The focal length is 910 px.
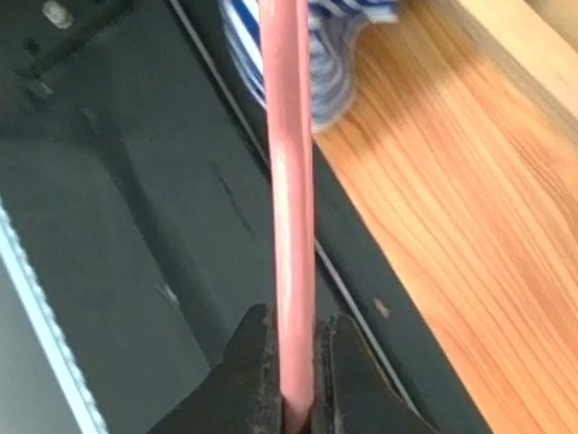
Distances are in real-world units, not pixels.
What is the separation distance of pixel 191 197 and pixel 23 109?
0.102 meters

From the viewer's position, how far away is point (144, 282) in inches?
15.83

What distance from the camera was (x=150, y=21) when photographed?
0.425 meters

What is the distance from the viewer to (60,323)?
413 millimetres

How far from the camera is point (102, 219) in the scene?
414 millimetres

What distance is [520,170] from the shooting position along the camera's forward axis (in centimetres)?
35.6

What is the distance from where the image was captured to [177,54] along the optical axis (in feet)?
1.371

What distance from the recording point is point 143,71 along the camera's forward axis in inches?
16.60

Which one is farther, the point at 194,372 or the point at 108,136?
the point at 108,136

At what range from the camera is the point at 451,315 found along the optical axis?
1.170 feet

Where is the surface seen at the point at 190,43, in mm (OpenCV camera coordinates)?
(-45, -79, 418)

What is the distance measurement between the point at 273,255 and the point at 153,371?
0.238ft

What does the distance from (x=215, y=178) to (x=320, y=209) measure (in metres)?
0.050

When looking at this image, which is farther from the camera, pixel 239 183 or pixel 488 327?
pixel 239 183

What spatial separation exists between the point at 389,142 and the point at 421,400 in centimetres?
10.6

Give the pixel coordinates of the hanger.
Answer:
[276, 118]

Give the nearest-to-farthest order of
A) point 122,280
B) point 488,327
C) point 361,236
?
point 488,327, point 361,236, point 122,280

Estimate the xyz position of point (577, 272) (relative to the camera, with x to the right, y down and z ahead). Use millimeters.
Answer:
(109, 21, 342)
